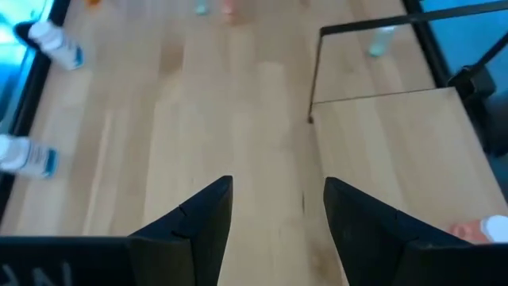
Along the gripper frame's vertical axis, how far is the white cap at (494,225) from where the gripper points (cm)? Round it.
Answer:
Down 9 cm.
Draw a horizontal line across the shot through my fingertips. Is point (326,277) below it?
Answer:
Yes.
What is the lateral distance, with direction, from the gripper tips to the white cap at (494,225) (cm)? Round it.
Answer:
Right 21 cm.
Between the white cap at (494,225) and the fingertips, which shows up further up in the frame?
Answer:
The fingertips.
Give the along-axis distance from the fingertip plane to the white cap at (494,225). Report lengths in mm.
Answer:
Roughly 97 mm.
